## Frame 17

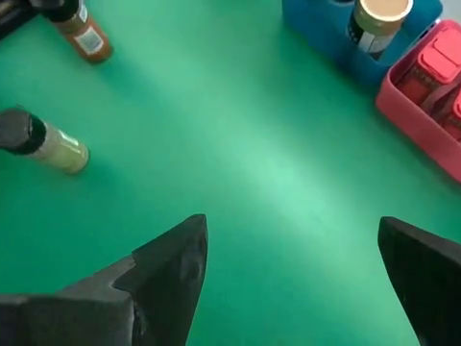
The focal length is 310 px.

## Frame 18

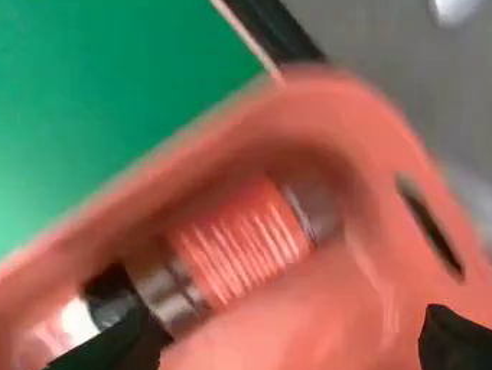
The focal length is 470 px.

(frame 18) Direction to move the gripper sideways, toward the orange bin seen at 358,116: right.
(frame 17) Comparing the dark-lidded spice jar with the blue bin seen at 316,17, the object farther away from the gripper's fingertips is the blue bin.
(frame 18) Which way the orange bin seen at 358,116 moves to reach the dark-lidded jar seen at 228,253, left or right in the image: left.
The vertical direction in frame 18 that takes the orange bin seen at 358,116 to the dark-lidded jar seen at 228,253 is down.
